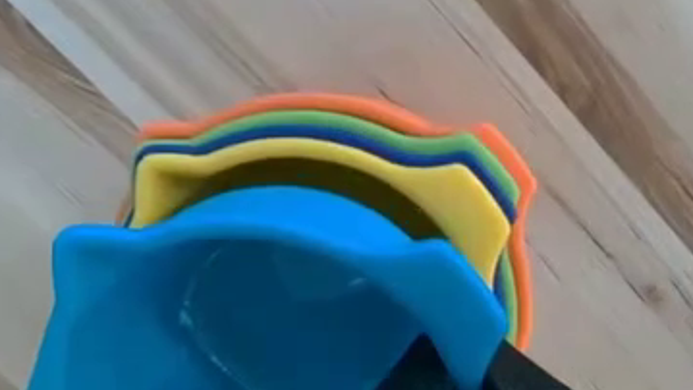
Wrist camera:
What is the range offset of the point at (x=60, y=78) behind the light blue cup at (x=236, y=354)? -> roughly 60mm
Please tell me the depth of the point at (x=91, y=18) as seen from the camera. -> roughly 175mm
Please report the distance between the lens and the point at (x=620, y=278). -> roughly 168mm
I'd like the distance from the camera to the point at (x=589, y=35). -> roughly 156mm
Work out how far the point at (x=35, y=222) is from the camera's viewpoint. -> roughly 192mm
